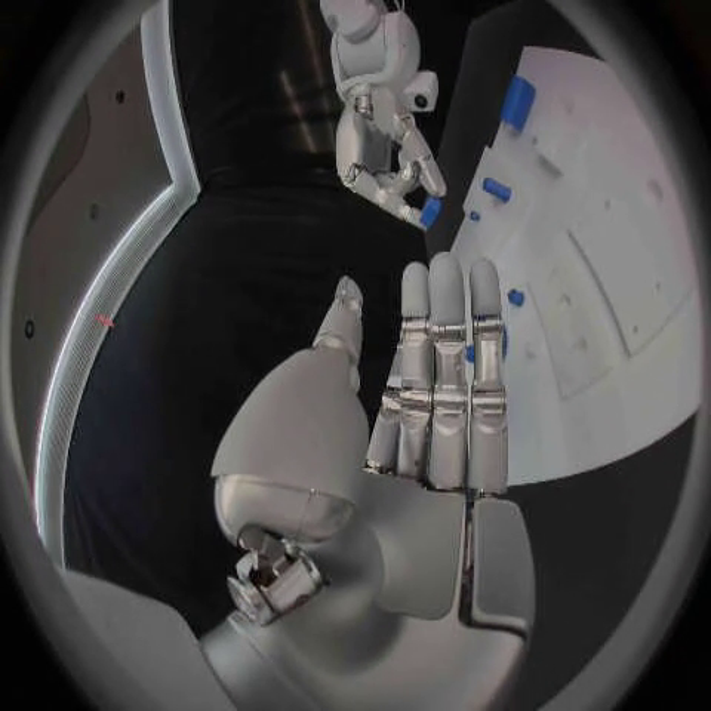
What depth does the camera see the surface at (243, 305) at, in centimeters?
~85.0 centimeters
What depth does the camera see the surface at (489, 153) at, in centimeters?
~22.0 centimeters
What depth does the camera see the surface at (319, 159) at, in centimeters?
~112.0 centimeters
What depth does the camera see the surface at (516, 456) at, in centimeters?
~16.8 centimeters
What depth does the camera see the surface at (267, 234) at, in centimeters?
~107.4 centimeters
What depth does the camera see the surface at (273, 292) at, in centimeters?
~89.1 centimeters
